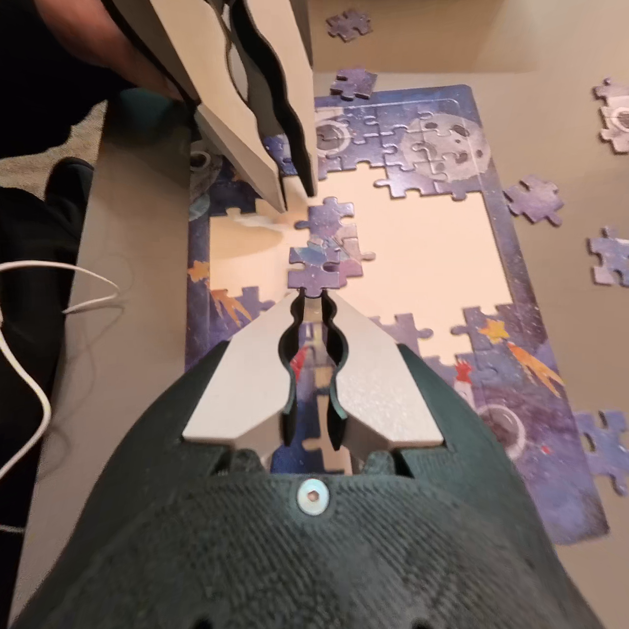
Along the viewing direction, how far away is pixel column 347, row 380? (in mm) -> 79 mm
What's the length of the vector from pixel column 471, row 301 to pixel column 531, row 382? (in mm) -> 55 mm
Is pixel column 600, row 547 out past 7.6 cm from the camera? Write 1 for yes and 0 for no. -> 1
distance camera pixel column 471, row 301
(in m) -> 0.164 m
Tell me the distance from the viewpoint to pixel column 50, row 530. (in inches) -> 5.4 in
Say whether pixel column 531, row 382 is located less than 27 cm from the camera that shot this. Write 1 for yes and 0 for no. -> 1
